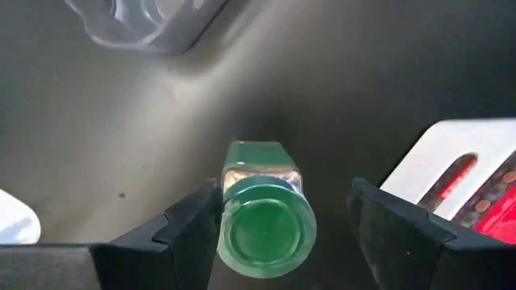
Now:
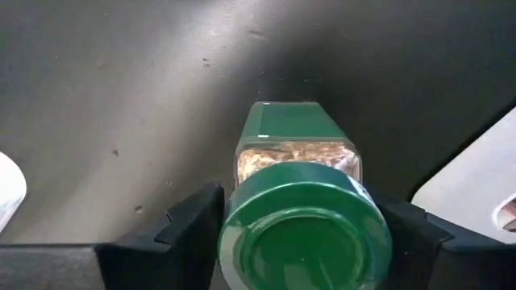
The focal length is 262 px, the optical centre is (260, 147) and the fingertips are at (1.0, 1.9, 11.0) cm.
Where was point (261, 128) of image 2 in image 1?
[239, 157]
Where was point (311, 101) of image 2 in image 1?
[274, 141]
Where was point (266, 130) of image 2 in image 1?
[242, 159]
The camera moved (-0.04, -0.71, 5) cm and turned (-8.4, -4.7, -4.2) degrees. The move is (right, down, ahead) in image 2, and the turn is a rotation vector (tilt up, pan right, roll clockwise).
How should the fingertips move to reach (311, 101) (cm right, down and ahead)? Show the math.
Same point in image 1: (274, 141)
Lens distortion: small
Corrected for the turn = (274, 141) rotated by (8.4, 4.7, 4.2) degrees = (298, 104)
Disparity in x = 298 - 311 = -13 px
Pixels from centre = 298 - 260 = 38 px
Depth = (focal length * move right - pixels from centre * move ahead) / disparity = (262 * (-0.04) - 38 * 5) / (-13) = (-10.48 - 190) / (-13) = -200.48 / (-13) = 15.4 cm
Right of the camera = (x - centre x) * depth / focal length = (311 - 260) * 15.4 / 262 = 3.0 cm
Down from the camera = (y - centre y) * depth / focal length = (101 - 147) * 15.4 / 262 = -2.7 cm
Offset = (right, down, depth) - fingertips = (3.0, -2.7, 15.4) - (1.0, 1.9, 11.0) = (2.0, -4.6, 4.4) cm
Between the fingers? no
